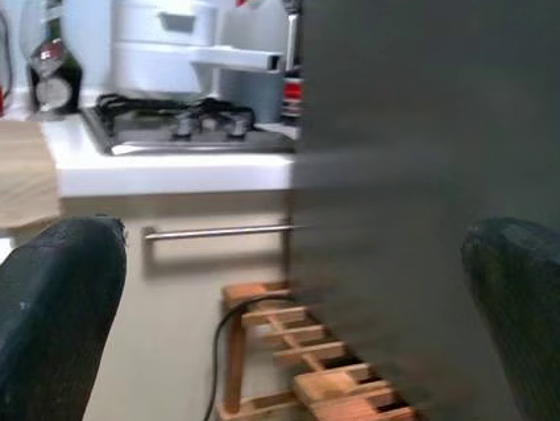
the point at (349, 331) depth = 58 cm
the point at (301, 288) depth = 67 cm
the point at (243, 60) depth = 84 cm
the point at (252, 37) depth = 101 cm
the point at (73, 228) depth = 8 cm
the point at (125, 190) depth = 60 cm
